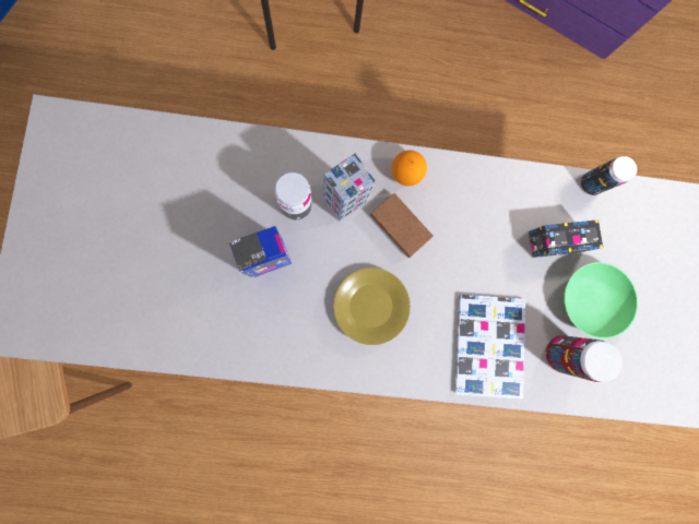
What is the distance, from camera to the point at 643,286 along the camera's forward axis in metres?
1.074

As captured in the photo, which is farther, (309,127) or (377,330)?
(309,127)

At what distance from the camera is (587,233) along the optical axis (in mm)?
997

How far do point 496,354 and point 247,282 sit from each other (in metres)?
0.608

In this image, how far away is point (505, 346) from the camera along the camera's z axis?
1021mm

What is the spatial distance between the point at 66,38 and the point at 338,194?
1.748m

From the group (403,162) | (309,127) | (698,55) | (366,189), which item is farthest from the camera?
(698,55)

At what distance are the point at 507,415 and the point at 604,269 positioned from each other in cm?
98.2

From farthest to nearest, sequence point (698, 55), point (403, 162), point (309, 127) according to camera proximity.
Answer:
point (698, 55) → point (309, 127) → point (403, 162)

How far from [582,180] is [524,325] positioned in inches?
15.51

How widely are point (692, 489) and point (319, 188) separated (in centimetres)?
204.5

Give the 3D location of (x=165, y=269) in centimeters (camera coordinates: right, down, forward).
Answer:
(-42.6, 1.6, 100.2)

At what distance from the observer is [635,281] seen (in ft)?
3.524

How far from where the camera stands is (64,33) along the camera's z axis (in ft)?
6.060

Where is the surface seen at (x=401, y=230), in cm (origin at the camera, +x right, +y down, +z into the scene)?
(12.2, -7.3, 102.2)

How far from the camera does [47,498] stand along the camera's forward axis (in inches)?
65.03

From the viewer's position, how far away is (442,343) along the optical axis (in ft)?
3.367

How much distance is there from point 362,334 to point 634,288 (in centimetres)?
65.2

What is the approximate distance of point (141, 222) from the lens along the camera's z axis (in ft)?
3.312

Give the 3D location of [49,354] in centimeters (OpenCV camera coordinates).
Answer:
(-66.9, 20.6, 96.5)

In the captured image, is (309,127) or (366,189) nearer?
(366,189)

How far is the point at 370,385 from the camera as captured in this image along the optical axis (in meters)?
1.005
